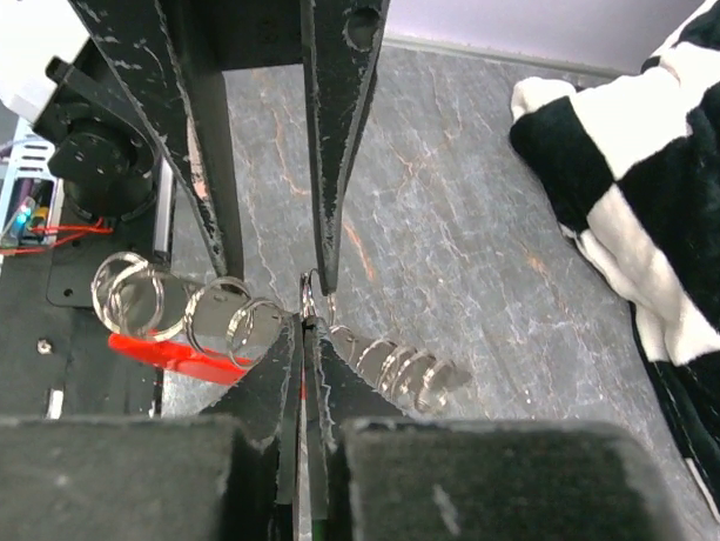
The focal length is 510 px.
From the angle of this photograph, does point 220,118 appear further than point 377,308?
No

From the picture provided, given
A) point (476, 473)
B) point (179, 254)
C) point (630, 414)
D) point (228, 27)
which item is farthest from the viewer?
point (630, 414)

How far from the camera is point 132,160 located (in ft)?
0.960

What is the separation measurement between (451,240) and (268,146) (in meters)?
0.190

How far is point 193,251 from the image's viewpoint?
1.297 ft

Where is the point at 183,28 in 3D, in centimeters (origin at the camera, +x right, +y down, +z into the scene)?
(-4.1, -5.6, 11.3)

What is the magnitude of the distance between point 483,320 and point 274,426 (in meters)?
0.396

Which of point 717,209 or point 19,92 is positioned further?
point 717,209

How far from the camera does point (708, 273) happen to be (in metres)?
0.409

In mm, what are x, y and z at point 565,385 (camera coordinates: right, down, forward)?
(173, 97, 449)

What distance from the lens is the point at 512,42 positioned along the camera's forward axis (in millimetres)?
699

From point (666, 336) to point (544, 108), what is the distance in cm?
24.0

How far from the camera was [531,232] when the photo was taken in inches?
20.19

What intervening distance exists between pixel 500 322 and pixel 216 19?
373mm

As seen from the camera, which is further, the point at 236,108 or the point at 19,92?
the point at 236,108

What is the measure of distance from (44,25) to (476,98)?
0.442 m

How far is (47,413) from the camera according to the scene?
30.8cm

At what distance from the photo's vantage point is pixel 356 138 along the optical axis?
13.3 cm

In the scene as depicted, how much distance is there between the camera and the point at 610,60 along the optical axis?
2.455 ft

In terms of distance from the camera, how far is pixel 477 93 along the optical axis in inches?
22.83

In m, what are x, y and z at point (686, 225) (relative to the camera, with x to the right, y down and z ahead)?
(0.248, -0.035, 0.413)

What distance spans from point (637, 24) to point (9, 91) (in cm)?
74.0

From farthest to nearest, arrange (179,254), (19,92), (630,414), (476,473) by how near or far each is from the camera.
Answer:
(630,414), (179,254), (19,92), (476,473)
